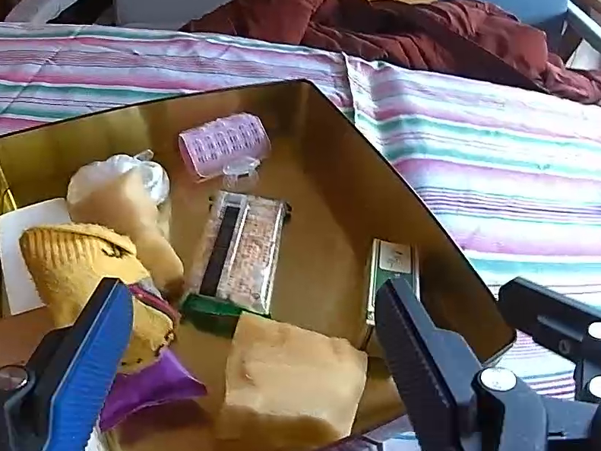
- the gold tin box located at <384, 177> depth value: 32.1 cm
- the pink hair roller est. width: 4.0 cm
